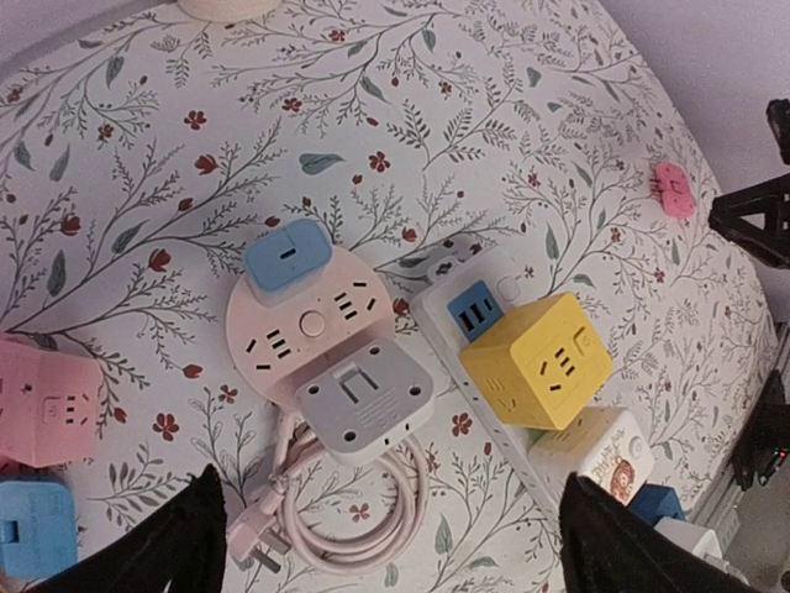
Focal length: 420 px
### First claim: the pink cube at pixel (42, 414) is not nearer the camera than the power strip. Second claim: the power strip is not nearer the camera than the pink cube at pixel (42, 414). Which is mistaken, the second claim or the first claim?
The first claim

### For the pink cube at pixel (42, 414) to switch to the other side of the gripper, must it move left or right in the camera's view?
Right

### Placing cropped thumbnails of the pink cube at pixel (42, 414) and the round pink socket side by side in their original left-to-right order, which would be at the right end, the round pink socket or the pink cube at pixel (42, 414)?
The round pink socket

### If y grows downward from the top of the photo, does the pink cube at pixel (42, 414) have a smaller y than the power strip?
No

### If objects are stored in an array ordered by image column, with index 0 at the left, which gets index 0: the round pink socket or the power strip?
The round pink socket

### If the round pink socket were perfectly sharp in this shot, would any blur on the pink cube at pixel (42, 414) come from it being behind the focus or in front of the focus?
In front of the focus

